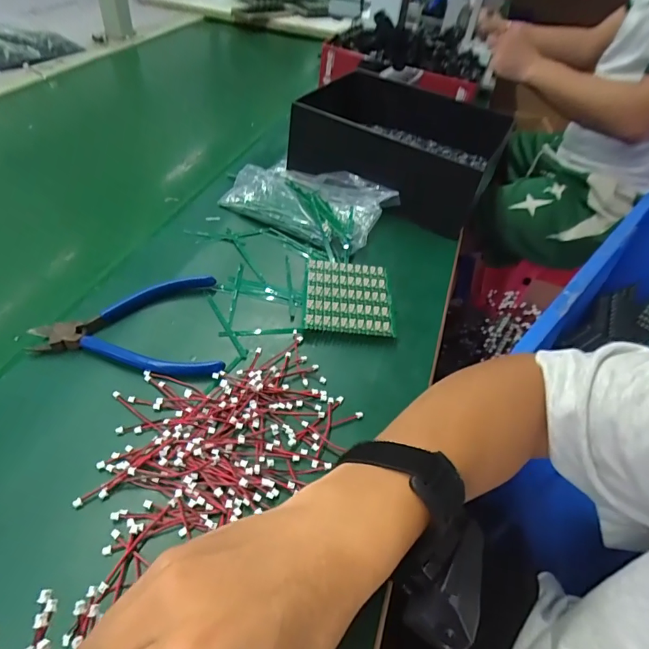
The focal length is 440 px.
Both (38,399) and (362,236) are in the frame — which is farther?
(362,236)

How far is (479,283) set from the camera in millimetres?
1213

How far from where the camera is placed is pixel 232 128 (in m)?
1.398

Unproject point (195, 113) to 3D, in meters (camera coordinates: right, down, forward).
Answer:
(-0.399, -0.654, 1.370)

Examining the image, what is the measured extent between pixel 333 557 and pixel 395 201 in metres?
0.414

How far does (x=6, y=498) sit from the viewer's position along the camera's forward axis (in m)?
0.269

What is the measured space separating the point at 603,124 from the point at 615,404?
0.813 metres

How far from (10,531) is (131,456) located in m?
0.073

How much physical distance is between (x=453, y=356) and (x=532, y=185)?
0.548 m

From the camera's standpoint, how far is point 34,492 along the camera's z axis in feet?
0.889

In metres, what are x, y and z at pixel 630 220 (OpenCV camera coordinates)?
(0.449, -0.152, 0.648)

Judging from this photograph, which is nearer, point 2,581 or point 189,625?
point 189,625

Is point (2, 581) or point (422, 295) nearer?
point (2, 581)

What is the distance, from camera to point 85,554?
0.247 metres

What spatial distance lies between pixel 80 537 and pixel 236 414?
4.49 inches

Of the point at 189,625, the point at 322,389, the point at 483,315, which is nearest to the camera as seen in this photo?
the point at 189,625

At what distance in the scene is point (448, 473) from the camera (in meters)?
0.236

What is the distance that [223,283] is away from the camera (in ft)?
1.363

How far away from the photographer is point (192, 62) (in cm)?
127.7

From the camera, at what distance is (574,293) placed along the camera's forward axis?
517 mm

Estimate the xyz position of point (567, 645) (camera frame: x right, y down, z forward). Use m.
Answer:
(0.159, 0.210, 0.288)

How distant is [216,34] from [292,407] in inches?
50.62

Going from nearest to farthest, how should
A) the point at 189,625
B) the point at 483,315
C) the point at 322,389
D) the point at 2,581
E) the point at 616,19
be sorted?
1. the point at 189,625
2. the point at 2,581
3. the point at 322,389
4. the point at 483,315
5. the point at 616,19
